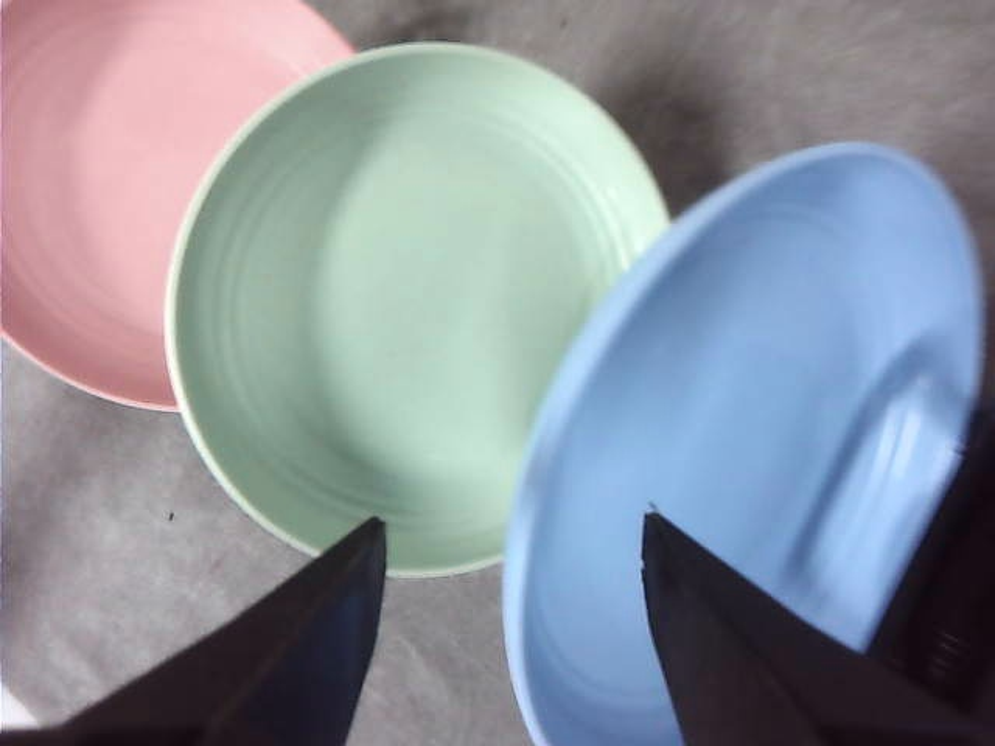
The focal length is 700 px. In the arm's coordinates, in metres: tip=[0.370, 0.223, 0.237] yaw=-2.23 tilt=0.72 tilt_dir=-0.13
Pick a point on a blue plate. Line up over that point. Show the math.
Blue plate: at (747, 421)
Where the gripper would land: (545, 539)
Gap right in the picture ≈ 0.032 m
Gap up in the picture ≈ 0.036 m
Picture right, in the arm's axes = (cos(yaw), sin(yaw)) = (cos(-2.23), sin(-2.23)) = (-0.612, -0.790)
Picture up, in the arm's axes = (-sin(yaw), cos(yaw)) = (0.790, -0.612)
Move = gap right × picture right + gap up × picture up = 0.032 × (-0.612, -0.790) + 0.036 × (0.790, -0.612) = (0.009, -0.047) m
New position = tip + move = (0.370, 0.223) + (0.009, -0.047) = (0.379, 0.176) m
Distance to move = √(0.009² + (-0.047)²) = 0.048 m
Lined up to begin with (within 0.02 m)? 0.048 ≥ 0.02, so no
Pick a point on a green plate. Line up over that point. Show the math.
Green plate: at (406, 297)
Where the gripper would land: (545, 539)
Gap right in the picture ≈ -0.092 m
Gap up in the picture ≈ 0.091 m
Picture right, in the arm's axes = (cos(yaw), sin(yaw)) = (cos(-2.23), sin(-2.23)) = (-0.612, -0.790)
Picture up, in the arm's axes = (-sin(yaw), cos(yaw)) = (0.790, -0.612)
Move = gap right × picture right + gap up × picture up = -0.092 × (-0.612, -0.790) + 0.091 × (0.790, -0.612) = (0.128, 0.017) m
New position = tip + move = (0.370, 0.223) + (0.128, 0.017) = (0.498, 0.240) m
Distance to move = √(0.128² + 0.017²) = 0.129 m
Lined up to begin with (within 0.02 m)? 0.129 ≥ 0.02, so no
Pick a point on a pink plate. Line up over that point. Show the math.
Pink plate: at (94, 187)
Where the gripper would land: (545, 539)
Gap right in the picture ≈ -0.237 m
Gap up in the picture ≈ 0.151 m
Picture right, in the arm's axes = (cos(yaw), sin(yaw)) = (cos(-2.23), sin(-2.23)) = (-0.612, -0.790)
Picture up, in the arm's axes = (-sin(yaw), cos(yaw)) = (0.790, -0.612)
Move = gap right × picture right + gap up × picture up = -0.237 × (-0.612, -0.790) + 0.151 × (0.790, -0.612) = (0.264, 0.095) m
New position = tip + move = (0.370, 0.223) + (0.264, 0.095) = (0.634, 0.318) m
Distance to move = √(0.264² + 0.095²) = 0.281 m
Lined up to begin with (within 0.02 m)? 0.281 ≥ 0.02, so no
